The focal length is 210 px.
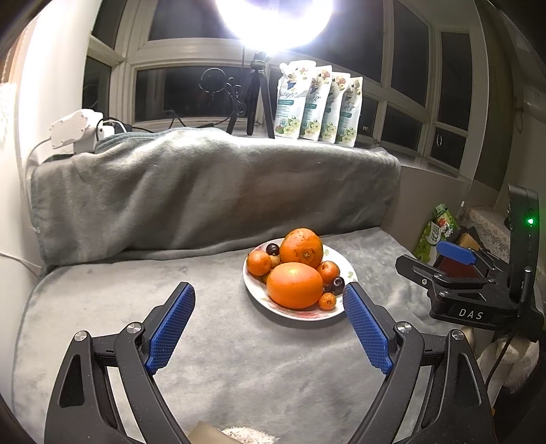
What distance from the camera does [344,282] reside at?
29.3 cm

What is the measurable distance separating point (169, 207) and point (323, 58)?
1.236 meters

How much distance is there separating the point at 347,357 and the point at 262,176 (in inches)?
11.81

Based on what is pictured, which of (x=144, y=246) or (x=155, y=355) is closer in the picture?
(x=155, y=355)

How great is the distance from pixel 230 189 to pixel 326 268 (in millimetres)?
195

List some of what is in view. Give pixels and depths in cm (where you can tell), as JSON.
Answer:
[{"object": "kumquat", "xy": [328, 301], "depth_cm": 25.4}, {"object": "raised back ledge", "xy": [205, 191], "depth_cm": 32.5}, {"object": "power strip", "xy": [73, 128]}, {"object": "white flowered plate", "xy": [346, 270], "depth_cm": 32.8}]

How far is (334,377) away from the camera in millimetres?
191

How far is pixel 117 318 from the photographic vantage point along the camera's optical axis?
219mm

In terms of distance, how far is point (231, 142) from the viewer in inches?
12.27

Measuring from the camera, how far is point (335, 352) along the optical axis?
222mm

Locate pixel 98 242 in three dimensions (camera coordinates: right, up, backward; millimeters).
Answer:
(-299, -27, -276)

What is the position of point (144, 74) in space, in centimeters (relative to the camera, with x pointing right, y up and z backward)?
(-61.9, 75.7, -69.6)

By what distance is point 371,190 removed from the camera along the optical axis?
17.73 inches

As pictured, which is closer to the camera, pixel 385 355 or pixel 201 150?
pixel 385 355

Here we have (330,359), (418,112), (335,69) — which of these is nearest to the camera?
(330,359)

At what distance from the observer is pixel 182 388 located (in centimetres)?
16.3

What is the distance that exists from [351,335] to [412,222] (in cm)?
57.1

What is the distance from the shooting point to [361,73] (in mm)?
1023
